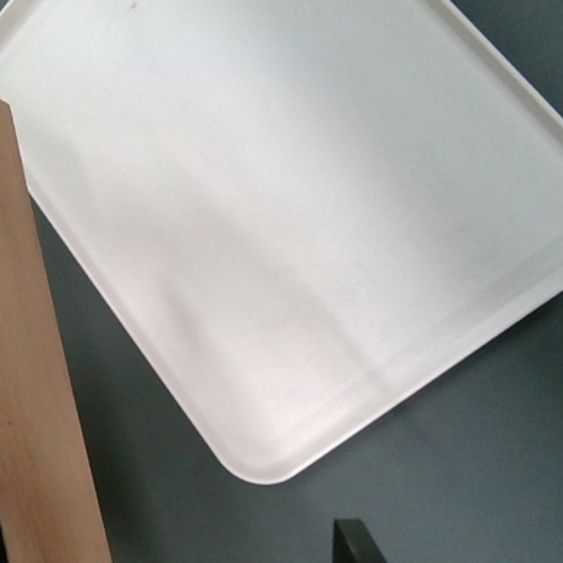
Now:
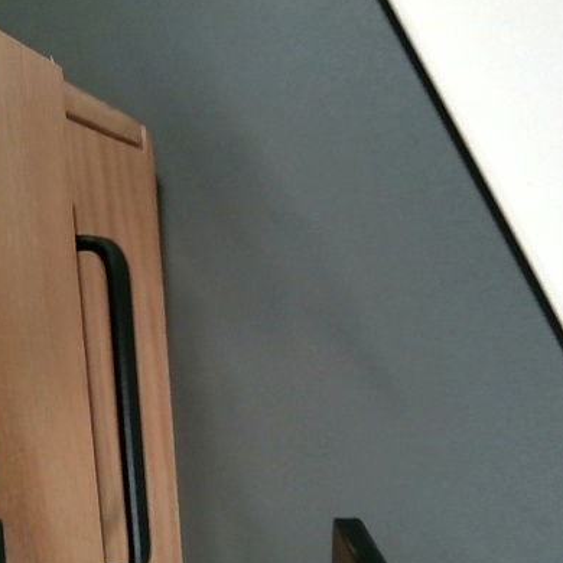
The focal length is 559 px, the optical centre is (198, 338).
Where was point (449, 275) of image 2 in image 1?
[69, 335]
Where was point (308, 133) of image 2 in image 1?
out of view
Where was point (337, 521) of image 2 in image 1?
on the gripper
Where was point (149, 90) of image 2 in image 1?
out of view
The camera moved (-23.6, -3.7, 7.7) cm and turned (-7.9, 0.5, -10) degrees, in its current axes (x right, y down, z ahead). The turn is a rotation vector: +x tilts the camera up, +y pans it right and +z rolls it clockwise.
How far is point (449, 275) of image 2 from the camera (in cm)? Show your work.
Same point in image 1: (69, 335)
Lens distortion: small
Without the rotation = (69, 335) rotated by (7.9, -0.5, 10) degrees = (71, 234)
Parallax in x = 71 - 449 = -378 px
Pixels from centre = 71 - 198 = -127 px
Depth = (focal length · move right - pixels from centre · move ahead) / parallax = (559 · (-23.6) - (-127) · 7.7) / (-378) = (-13192.4 - (-977.9)) / (-378) = -12214.5 / (-378) = 32.3 cm
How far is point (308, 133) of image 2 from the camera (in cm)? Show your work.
Same point in image 1: out of view, so can't triangulate
Depth by eye ≈ 33.6 cm
